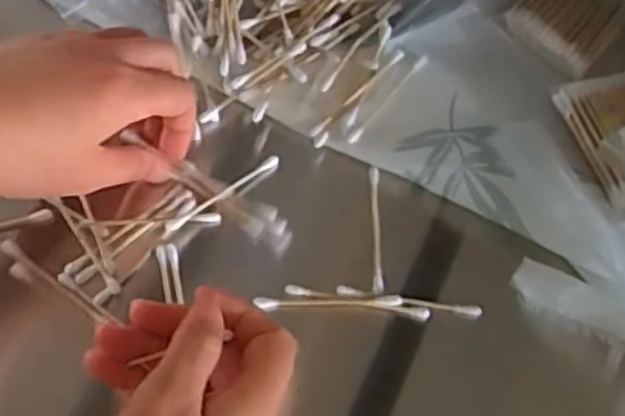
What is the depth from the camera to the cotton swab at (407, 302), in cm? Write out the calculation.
Edge pixels: (337, 294), (481, 315)
Actual size across the line of sight ≈ 7.2 cm
Size in the image = √((481 − 337)² + (315 − 294)²) = 146 px
Focal length ≈ 750 px
Depth = focal length × actual size ÷ size in the image = 750 × 7.2 ÷ 146 = 37.0 cm
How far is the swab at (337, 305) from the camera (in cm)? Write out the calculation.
Edge pixels: (253, 301), (430, 312)
Actual size across the line of sight ≈ 8.7 cm
Size in the image = √((430 − 253)² + (312 − 301)²) = 177 px
Depth = focal length × actual size ÷ size in the image = 750 × 8.7 ÷ 177 = 36.9 cm
